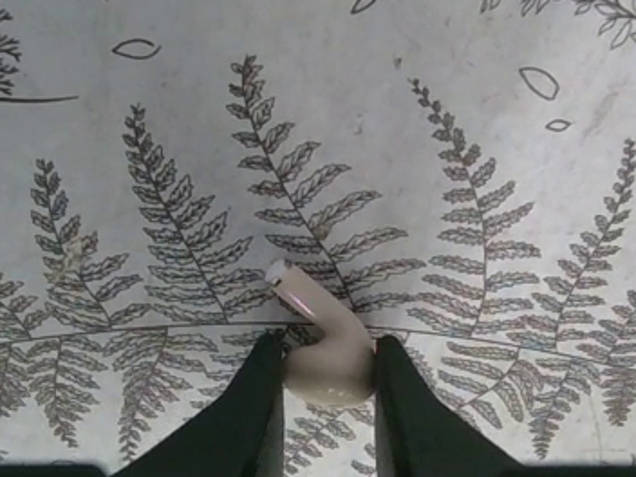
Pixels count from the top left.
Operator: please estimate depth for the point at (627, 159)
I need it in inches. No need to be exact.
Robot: 6 inches
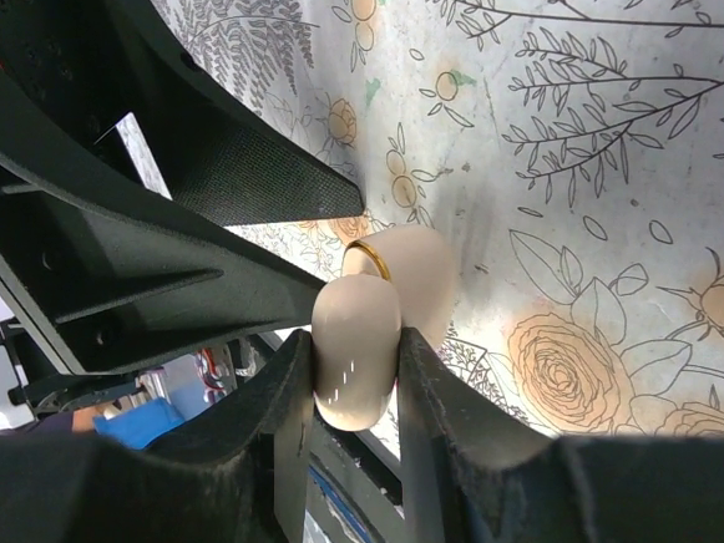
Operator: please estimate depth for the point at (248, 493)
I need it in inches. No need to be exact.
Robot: 2 inches
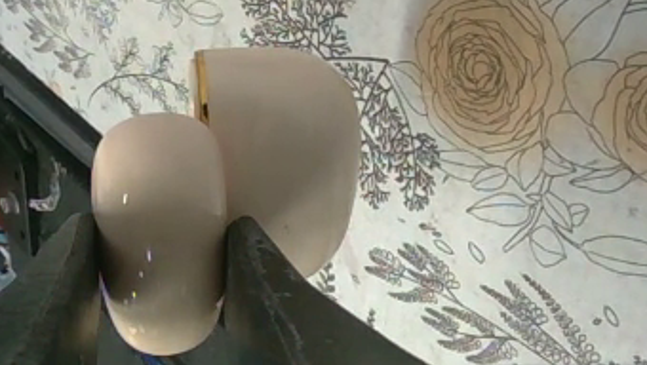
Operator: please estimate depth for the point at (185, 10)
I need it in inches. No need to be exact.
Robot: 11 inches
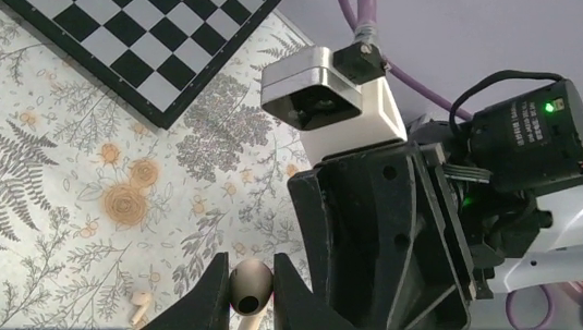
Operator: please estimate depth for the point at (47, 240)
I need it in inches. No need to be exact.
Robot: 16 inches
